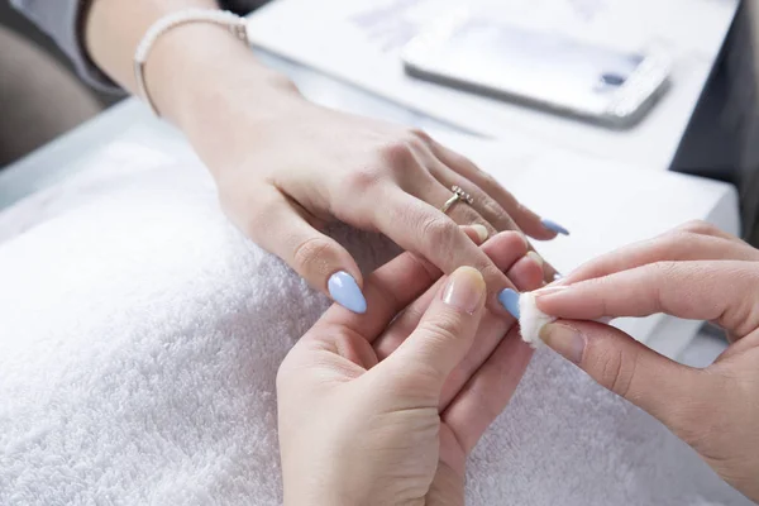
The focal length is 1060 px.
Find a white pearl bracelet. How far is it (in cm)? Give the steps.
Location: (176, 22)
Edges: (134, 67), (228, 12)
Apparent size = sqrt((228 - 134)^2 + (67 - 12)^2) = 109 px
Physical size ≈ 5.2 cm
Depth = focal length * physical size / apparent size = 1060 * 5.2 / 109 = 50.6 cm
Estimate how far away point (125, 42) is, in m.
0.526
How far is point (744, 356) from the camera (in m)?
0.353
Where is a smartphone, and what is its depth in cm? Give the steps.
Location: (539, 70)
Edges: (405, 47), (660, 92)
Apparent size = sqrt((660 - 405)^2 + (92 - 47)^2) = 259 px
Physical size ≈ 13.0 cm
Depth = focal length * physical size / apparent size = 1060 * 13.0 / 259 = 53.2 cm
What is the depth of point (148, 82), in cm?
51.7
